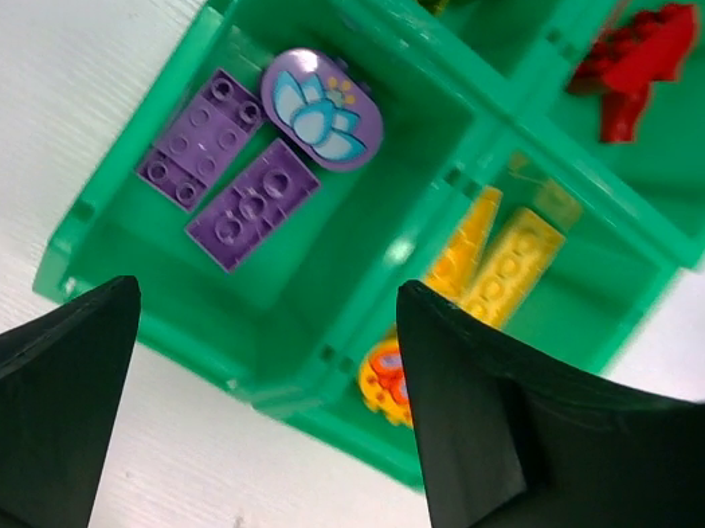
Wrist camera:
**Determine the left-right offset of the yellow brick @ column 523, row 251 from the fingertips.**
right: 14.0 centimeters

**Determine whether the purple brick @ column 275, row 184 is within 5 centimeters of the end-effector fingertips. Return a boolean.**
false

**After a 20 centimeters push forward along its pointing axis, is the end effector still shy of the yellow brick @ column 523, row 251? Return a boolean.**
false

